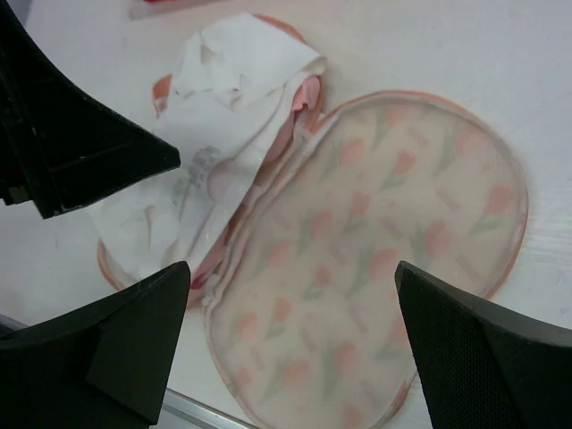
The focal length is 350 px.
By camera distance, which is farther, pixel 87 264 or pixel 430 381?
pixel 87 264

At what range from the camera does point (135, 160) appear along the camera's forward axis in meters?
0.204

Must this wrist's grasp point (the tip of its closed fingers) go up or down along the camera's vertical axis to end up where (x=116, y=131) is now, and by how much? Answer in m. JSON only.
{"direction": "up", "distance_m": 0.066}

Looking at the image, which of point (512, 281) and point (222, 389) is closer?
point (512, 281)

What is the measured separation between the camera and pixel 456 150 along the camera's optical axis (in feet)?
0.934

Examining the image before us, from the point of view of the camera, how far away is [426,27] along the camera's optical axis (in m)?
0.317

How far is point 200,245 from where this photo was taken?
0.315 metres

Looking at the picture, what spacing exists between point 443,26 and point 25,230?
24.83 inches

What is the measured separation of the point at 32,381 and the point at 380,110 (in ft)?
1.035

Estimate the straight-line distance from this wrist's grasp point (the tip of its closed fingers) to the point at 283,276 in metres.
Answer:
0.184

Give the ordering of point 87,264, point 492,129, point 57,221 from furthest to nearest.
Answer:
point 57,221 → point 87,264 → point 492,129

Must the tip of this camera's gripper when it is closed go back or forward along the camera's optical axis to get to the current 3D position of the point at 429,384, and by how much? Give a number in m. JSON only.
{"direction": "back", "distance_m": 0.034}

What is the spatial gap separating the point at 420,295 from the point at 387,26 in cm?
30.4

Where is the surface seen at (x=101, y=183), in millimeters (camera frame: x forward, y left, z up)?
(193, 106, 20)

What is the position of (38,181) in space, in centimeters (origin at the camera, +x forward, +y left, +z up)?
(17.0, 12.5, 1.9)

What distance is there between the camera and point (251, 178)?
0.316 m

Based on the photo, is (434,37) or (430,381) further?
(434,37)

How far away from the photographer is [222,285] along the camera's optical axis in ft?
1.171

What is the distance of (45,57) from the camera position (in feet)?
0.519

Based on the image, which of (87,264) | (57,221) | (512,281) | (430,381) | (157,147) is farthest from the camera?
(57,221)

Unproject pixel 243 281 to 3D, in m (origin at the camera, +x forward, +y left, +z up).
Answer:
(0.348, 0.049, -0.060)

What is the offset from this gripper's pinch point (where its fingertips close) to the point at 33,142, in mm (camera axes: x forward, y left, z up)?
(14, 121, 54)

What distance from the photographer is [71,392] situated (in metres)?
0.072

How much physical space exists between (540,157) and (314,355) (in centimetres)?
23.6

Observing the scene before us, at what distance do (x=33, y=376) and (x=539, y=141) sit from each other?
1.035ft

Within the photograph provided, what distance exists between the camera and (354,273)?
30.1 cm

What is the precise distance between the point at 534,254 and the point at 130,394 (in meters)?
0.265
